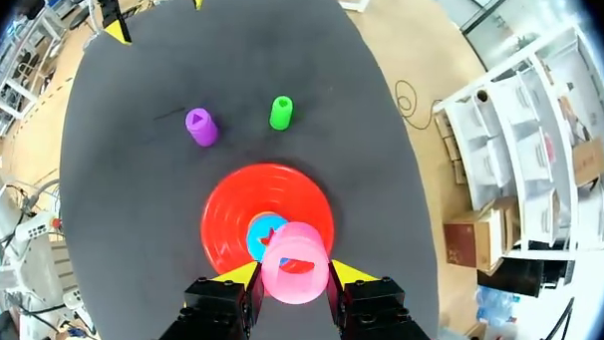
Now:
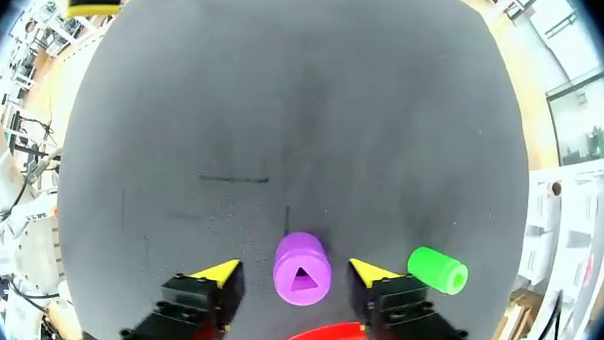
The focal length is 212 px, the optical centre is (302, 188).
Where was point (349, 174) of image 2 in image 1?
[222, 93]
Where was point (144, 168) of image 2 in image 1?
[127, 130]
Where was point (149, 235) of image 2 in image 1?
[132, 162]
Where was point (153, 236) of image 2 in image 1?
[135, 161]
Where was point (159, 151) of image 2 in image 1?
[135, 118]
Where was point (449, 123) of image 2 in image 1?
[276, 55]
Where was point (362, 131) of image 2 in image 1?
[225, 75]
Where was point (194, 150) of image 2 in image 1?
[153, 110]
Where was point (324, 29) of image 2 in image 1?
[203, 40]
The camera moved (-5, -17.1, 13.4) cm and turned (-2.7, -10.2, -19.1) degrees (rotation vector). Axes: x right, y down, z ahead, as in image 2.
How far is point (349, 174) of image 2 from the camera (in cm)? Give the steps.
In image 1: (222, 93)
Lens distortion: too large to triangulate
Depth by eye ~ 15.2 cm
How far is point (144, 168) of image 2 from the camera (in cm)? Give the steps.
In image 1: (127, 130)
Lens distortion: too large to triangulate
Depth by eye ~ 15.0 cm
